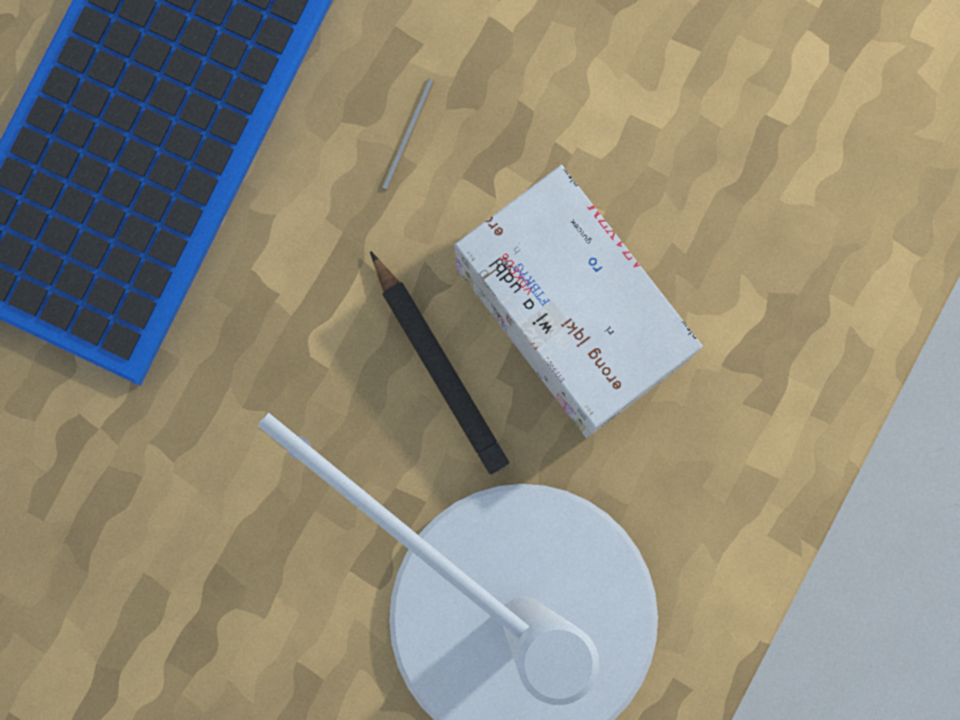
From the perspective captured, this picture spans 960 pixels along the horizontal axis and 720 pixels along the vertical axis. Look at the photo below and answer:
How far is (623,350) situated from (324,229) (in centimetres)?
19.3

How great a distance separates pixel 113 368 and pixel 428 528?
19.3 cm

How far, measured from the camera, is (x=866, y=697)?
5.501ft

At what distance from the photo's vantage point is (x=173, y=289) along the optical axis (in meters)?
0.93

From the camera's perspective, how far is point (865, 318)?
94.1 centimetres

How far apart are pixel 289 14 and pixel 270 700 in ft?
1.24

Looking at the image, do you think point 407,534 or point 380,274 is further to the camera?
point 380,274

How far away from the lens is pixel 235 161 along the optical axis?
0.94 meters

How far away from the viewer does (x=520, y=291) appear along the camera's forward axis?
0.87 m

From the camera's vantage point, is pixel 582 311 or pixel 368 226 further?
pixel 368 226

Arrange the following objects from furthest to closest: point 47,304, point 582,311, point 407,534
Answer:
1. point 47,304
2. point 582,311
3. point 407,534

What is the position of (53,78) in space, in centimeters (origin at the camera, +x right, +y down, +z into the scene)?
(-23.7, -15.6, 94.1)

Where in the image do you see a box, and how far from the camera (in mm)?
(574,301), 868 mm

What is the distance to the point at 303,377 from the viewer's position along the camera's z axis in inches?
36.92

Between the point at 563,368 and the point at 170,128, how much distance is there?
26.3 cm

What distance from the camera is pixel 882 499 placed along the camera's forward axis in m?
1.70

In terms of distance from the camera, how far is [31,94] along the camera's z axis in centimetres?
94.3

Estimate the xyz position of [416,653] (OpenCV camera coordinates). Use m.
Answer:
(-0.034, 0.157, 0.906)
